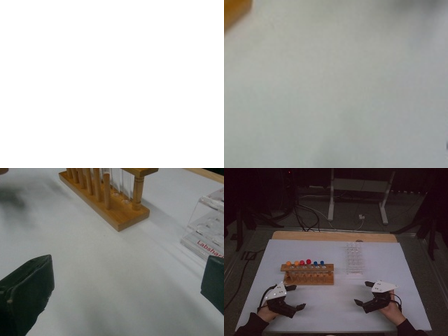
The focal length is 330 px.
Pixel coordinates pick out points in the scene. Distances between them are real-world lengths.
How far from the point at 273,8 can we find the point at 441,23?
5.59 inches

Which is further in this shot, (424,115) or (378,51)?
(378,51)

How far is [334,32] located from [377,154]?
0.346 ft

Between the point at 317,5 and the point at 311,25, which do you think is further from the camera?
the point at 317,5

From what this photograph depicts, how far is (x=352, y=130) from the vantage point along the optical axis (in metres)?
0.200

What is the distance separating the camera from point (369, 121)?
0.209 m

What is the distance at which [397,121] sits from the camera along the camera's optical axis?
0.704 ft

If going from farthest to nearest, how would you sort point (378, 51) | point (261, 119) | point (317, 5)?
point (317, 5), point (378, 51), point (261, 119)

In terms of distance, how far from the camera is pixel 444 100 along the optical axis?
239 mm

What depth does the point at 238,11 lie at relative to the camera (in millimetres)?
231

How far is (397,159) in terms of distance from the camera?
19.5 centimetres

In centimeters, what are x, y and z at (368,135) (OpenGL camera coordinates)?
(1.7, -2.9, -20.1)

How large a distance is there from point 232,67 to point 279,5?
0.085 metres

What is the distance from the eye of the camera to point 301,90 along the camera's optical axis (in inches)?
8.27

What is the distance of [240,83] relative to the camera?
7.91 inches

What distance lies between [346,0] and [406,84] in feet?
0.328

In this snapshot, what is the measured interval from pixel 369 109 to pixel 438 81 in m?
0.062

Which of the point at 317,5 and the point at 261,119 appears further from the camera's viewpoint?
the point at 317,5

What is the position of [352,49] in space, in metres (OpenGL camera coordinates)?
(0.011, 0.025, -0.252)

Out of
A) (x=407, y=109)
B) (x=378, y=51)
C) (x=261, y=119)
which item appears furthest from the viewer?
(x=378, y=51)

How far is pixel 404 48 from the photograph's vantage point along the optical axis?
26.8 centimetres

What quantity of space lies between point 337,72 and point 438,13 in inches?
5.21

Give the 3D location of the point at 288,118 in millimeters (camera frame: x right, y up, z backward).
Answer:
(-28, -20, -193)
